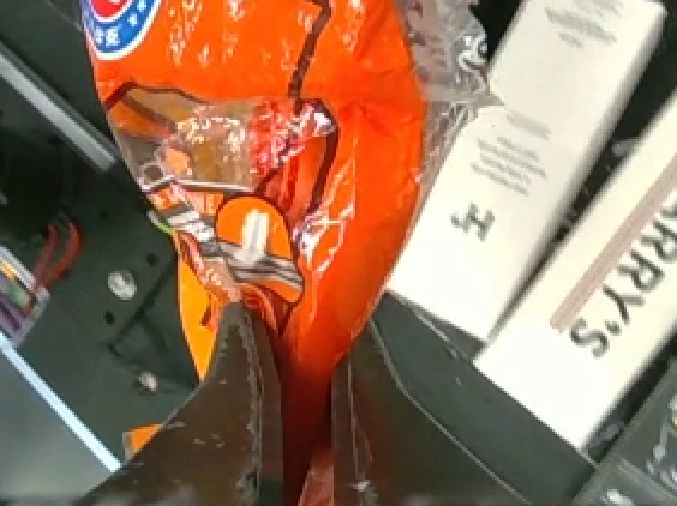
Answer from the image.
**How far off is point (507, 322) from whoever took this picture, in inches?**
16.2 in.

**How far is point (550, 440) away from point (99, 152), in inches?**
11.3 in.

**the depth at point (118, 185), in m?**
0.517 m.

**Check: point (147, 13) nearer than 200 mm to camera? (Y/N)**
Y.

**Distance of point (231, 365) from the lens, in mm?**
110 mm.

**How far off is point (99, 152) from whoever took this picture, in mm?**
526 mm.

